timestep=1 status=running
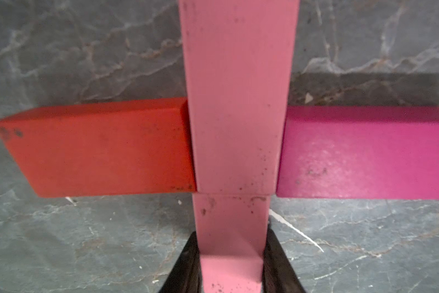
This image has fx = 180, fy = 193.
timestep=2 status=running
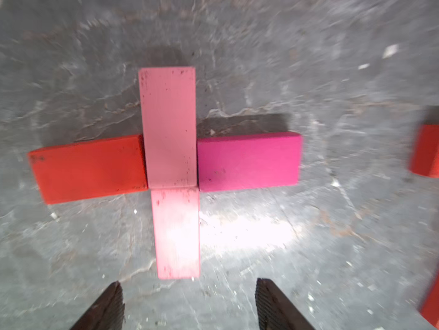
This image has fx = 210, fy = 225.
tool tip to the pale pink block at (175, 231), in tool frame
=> left by 0.4 inches, then up by 0.1 inches, then forward by 1.6 inches
